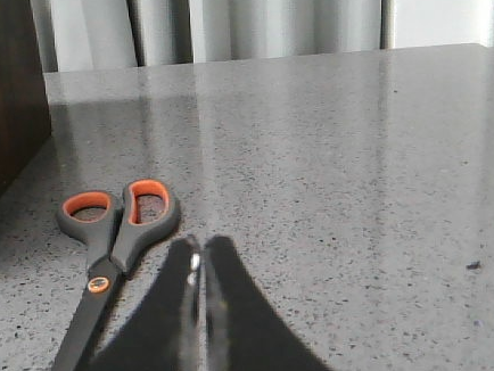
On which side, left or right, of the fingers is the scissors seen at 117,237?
left
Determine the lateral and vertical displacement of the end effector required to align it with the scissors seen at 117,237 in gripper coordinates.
Move the gripper 0.047 m left and 0.104 m down.
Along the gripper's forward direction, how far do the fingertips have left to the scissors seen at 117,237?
Something like 0.183 m.
